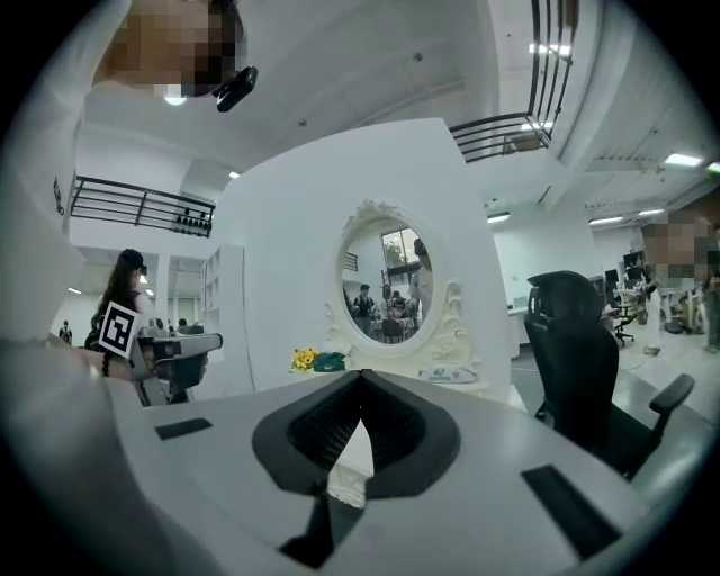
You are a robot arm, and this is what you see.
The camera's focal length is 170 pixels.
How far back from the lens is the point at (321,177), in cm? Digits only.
100.9
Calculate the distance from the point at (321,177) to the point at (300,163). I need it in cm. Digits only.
38.4
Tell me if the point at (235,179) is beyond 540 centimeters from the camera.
no
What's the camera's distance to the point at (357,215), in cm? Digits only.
77.2
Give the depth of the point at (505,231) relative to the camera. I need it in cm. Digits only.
235.6
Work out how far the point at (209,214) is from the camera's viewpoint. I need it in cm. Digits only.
292.3
